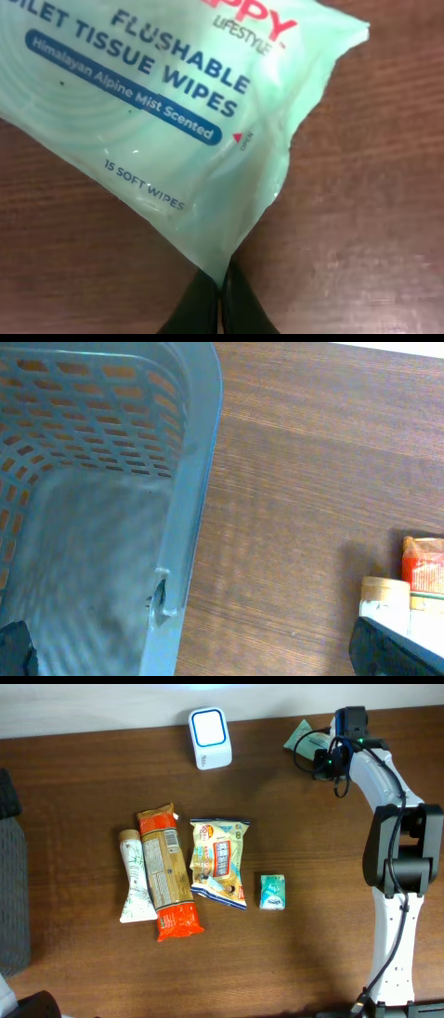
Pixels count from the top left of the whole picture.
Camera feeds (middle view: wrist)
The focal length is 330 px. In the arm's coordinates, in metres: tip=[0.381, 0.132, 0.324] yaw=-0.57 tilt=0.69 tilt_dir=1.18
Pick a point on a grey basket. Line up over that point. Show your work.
Grey basket: at (183, 492)
Going straight down, the gripper lands at: (229, 605)
Error right in the picture ≈ -0.011 m
Error up in the picture ≈ 0.058 m
Picture right, in the arm's axes = (cos(yaw), sin(yaw)) = (cos(-0.57), sin(-0.57)) = (0.842, -0.540)
Picture up, in the arm's axes = (-sin(yaw), cos(yaw)) = (0.540, 0.842)
Move = error right · picture right + error up · picture up = -0.011 · (0.842, -0.540) + 0.058 · (0.540, 0.842) = (0.022, 0.055) m
New position = tip + move = (0.381, 0.132) + (0.022, 0.055) = (0.403, 0.187) m
Distance to move = √(0.022² + 0.055²) = 0.059 m
Lined up before moving (within 0.02 m)? 0.059 ≥ 0.02, so no
